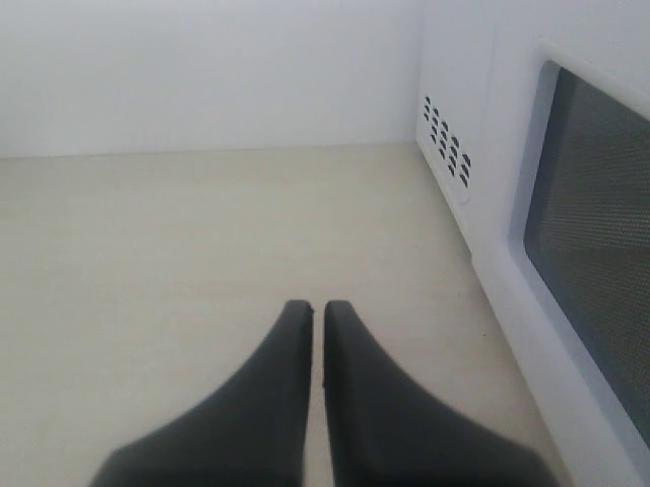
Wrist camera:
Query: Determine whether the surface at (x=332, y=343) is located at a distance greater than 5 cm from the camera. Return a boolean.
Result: true
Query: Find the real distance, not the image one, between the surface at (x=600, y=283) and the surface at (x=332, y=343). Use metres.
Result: about 0.217 m
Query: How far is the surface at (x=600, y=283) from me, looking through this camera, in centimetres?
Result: about 25.8 cm
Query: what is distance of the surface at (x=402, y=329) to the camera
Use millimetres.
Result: about 389 mm
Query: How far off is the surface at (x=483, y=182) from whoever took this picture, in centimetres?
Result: about 39.7 cm
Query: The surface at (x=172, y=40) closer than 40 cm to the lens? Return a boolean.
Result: false
